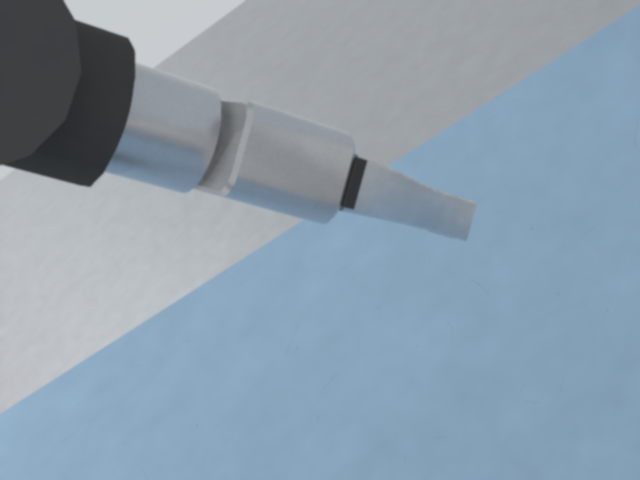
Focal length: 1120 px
Camera-wise, pixel <207, 435> or pixel <363, 25>, which is closer? pixel <207, 435>
the camera and pixel <430, 223> more than 80 centimetres apart? Yes or no? no
Distance of pixel <466, 220> from the lens? ~55.1 centimetres
Let me know whether pixel <322, 219> is farther from the camera than 70 centimetres. Yes or no? no
How far is it from pixel <207, 435> over to pixel <363, 25>? ~279.7 centimetres
